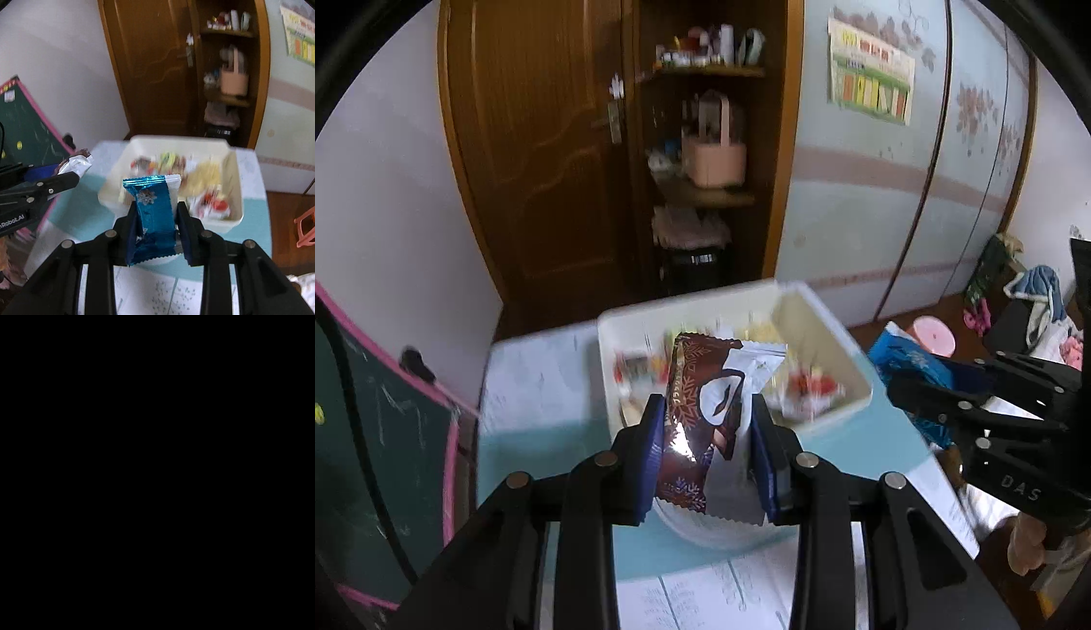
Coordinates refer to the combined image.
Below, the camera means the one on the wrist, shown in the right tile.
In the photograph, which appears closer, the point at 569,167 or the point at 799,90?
the point at 799,90

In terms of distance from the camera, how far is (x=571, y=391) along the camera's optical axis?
0.420 meters

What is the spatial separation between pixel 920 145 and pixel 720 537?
1341mm

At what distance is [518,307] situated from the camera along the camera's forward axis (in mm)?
1490

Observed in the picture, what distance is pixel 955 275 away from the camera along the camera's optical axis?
1.481 metres

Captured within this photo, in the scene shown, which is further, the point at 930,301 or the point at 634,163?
the point at 930,301

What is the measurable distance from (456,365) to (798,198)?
1404mm

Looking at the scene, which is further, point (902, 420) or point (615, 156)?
point (615, 156)

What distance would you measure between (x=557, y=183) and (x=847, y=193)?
47.46 inches

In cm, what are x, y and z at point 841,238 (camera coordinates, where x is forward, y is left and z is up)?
(100.0, -52.9, 33.7)

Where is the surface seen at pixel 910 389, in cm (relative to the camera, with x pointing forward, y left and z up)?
(12.4, -10.8, -3.1)

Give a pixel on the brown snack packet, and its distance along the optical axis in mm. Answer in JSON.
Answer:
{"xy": [704, 417], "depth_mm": 108}

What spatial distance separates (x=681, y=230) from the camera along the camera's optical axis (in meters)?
1.145

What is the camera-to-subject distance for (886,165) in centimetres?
80.0

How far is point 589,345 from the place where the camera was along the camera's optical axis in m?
0.486

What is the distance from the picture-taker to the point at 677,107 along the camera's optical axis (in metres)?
1.019

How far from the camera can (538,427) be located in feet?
1.226

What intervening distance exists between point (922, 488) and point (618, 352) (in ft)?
1.683

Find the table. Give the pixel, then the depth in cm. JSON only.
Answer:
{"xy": [533, 387], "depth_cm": 42.0}
